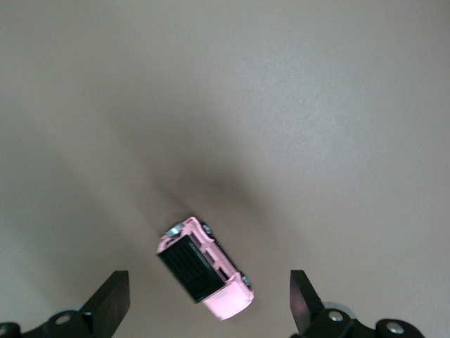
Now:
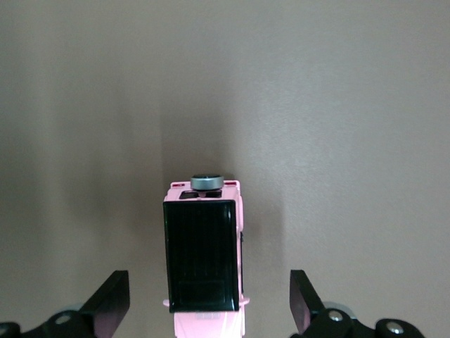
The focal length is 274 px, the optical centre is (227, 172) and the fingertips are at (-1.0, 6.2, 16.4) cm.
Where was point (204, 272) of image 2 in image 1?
[198, 275]
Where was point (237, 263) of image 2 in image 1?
[212, 261]
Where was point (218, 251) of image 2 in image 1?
[197, 262]
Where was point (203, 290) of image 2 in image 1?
[204, 283]
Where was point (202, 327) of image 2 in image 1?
[222, 301]
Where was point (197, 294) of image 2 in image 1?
[202, 287]
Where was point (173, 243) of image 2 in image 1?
[173, 271]
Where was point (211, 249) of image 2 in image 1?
[193, 263]
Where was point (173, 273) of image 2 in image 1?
[183, 284]
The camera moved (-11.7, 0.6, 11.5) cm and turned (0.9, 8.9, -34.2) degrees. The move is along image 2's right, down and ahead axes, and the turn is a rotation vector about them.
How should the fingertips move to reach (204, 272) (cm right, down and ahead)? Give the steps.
Match in image 1: (198, 275)
Lens distortion: small
Without the rotation = (198, 275) rotated by (-0.9, -8.9, 34.2) degrees = (98, 236)
Disparity in x = 98 - 204 = -106 px
Pixels from centre = 98 - 227 = -129 px
Depth = (focal length × move right - pixels from centre × move ahead) / disparity = (274 × (-11.7) - (-129) × 11.5) / (-106) = (-3205.8 - (-1483.5)) / (-106) = -1722.3 / (-106) = 16.2 cm
Right of the camera = (x - centre x) × depth / focal length = (204 - 227) × 16.2 / 274 = -1.4 cm
Down from the camera = (y - centre y) × depth / focal length = (272 - 172) × 16.2 / 274 = 5.9 cm
From the fingertips = (right, down, depth) - fingertips = (-1.4, 5.9, 16.2) - (-1.0, 6.2, 16.4) = (-0.4, -0.3, -0.2) cm
Between the fingers? yes
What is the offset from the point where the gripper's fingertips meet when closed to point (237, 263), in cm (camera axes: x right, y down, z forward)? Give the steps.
Match in image 1: (212, 261)
Lens distortion: small
Without the rotation = (212, 261) rotated by (-0.9, -8.9, 34.2) degrees = (120, 231)
Disparity in x = 120 - 237 = -117 px
Pixels from centre = 120 - 227 = -107 px
Depth = (focal length × move right - pixels from centre × move ahead) / disparity = (274 × (-11.7) - (-107) × 11.5) / (-117) = (-3205.8 - (-1230.5)) / (-117) = -1975.3 / (-117) = 16.9 cm
Right of the camera = (x - centre x) × depth / focal length = (237 - 227) × 16.9 / 274 = 0.6 cm
Down from the camera = (y - centre y) × depth / focal length = (263 - 172) × 16.9 / 274 = 5.6 cm
From the fingertips = (right, down, depth) - fingertips = (0.6, 5.6, 16.9) - (-1.0, 6.2, 16.4) = (1.6, -0.6, 0.5) cm
Between the fingers? maybe
